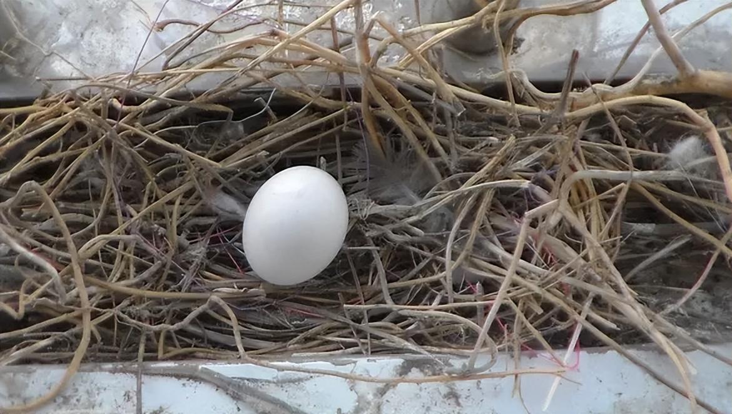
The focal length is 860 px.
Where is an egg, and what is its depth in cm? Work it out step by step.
Position in the image: (295, 224)
Edge pixels: (266, 280), (323, 171)
Size in pixels = √((323 − 266)² + (280 − 171)²) = 123 px
Real size ≈ 3.6 cm
Distance = focal length × real size ÷ size in pixels = 860 × 3.6 ÷ 123 = 25.2 cm
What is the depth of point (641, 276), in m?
0.28
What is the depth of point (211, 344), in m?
0.27
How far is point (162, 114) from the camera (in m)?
0.28
